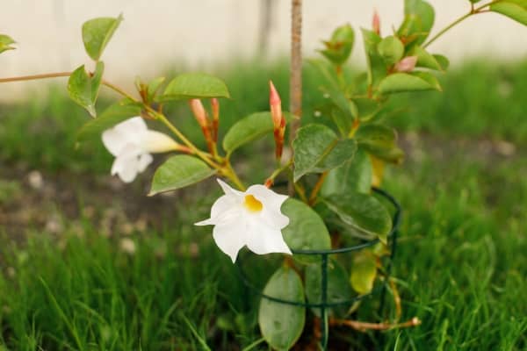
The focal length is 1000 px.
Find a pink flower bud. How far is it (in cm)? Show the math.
Position in the image: (275, 105)
Opposite edges: (270, 81), (277, 128)
Apparent size = sqrt((277 - 270)^2 + (128 - 81)^2) = 48 px
True size ≈ 3.9 cm
Depth = focal length * true size / apparent size = 1000 * 3.9 / 48 = 81.2 cm
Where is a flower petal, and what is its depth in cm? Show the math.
Position in the image: (265, 239)
Opposite edges: (247, 232), (290, 250)
Apparent size = sqrt((290 - 247)^2 + (250 - 232)^2) = 47 px
True size ≈ 3.7 cm
Depth = focal length * true size / apparent size = 1000 * 3.7 / 47 = 78.7 cm
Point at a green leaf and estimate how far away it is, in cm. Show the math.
Position in the image: (194, 88)
Opposite edges: (158, 97), (226, 85)
Apparent size = sqrt((226 - 158)^2 + (97 - 85)^2) = 69 px
True size ≈ 5.6 cm
Depth = focal length * true size / apparent size = 1000 * 5.6 / 69 = 81.2 cm
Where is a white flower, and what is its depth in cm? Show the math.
Position in the image: (249, 221)
Opposite edges: (196, 223), (286, 225)
Apparent size = sqrt((286 - 196)^2 + (225 - 223)^2) = 90 px
True size ≈ 7.2 cm
Depth = focal length * true size / apparent size = 1000 * 7.2 / 90 = 80.0 cm
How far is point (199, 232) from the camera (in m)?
1.223
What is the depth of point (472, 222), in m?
1.225
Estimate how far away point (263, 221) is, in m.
0.799
